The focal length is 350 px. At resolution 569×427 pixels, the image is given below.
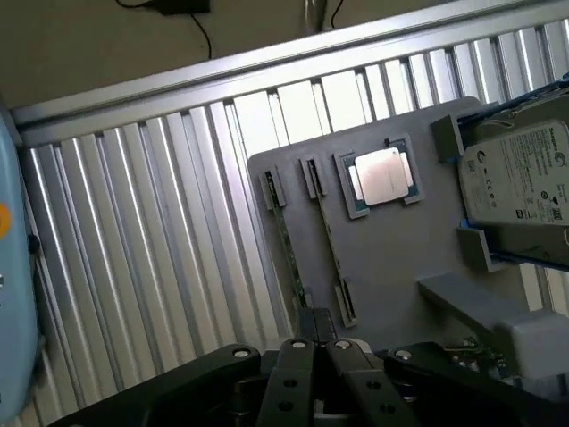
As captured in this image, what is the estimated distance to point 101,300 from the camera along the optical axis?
31.8 cm

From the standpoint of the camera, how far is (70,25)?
1.154 meters

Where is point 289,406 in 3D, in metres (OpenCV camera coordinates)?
(0.001, 0.043, 0.076)

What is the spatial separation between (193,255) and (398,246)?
18.1 cm

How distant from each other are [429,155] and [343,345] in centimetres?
23.6

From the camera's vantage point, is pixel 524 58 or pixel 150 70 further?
pixel 150 70

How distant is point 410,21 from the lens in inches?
12.00

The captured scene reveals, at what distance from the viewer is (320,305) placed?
30.7cm

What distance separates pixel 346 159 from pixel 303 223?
0.215ft

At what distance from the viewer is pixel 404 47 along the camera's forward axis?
1.008ft

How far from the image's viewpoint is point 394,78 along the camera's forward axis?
1.012ft

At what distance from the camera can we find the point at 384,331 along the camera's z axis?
12.09 inches

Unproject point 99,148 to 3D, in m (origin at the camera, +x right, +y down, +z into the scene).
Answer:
(-0.167, -0.059, 0.316)

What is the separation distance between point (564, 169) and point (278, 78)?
0.719ft

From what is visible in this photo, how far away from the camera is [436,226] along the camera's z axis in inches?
11.97

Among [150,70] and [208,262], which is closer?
[208,262]

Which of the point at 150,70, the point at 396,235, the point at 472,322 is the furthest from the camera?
the point at 150,70

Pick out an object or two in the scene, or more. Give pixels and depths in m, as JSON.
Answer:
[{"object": "processor chip", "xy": [382, 178], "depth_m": 0.290}, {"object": "ram", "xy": [330, 245], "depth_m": 0.303}]
